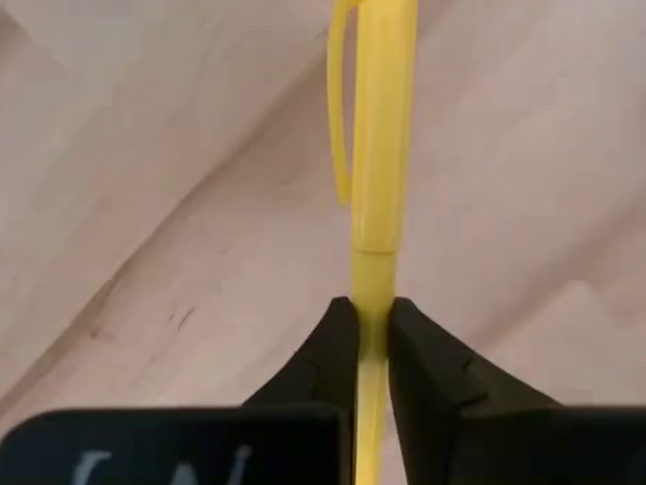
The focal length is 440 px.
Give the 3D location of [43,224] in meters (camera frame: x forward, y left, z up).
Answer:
(0.163, 0.102, 0.006)

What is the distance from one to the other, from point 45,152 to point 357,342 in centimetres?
13.5

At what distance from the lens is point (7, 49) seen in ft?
0.469

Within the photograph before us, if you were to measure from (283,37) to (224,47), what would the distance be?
20 mm

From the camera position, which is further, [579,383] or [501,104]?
[579,383]

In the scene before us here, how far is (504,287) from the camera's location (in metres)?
0.190

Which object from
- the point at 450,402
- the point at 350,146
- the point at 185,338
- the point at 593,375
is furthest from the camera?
the point at 593,375

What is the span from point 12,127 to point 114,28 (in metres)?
0.049

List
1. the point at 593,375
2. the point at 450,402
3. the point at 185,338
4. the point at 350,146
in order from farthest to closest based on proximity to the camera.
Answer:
the point at 593,375 → the point at 185,338 → the point at 350,146 → the point at 450,402

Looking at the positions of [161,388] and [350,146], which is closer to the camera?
[350,146]

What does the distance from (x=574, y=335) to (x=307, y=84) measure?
165mm

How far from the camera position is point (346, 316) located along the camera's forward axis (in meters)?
0.093

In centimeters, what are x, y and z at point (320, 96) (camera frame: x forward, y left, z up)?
(15.6, 0.1, 5.1)

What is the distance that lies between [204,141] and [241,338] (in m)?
0.082

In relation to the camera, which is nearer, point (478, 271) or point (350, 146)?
point (350, 146)

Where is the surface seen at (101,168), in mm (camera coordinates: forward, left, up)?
(158, 78, 26)

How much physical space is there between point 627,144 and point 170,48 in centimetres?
17.6

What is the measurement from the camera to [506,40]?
0.155m

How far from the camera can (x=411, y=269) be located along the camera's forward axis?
0.183 meters

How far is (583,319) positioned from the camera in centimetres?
20.0

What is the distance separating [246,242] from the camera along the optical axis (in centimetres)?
17.3

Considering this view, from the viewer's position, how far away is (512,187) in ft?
0.573

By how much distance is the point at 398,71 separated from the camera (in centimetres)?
8.6
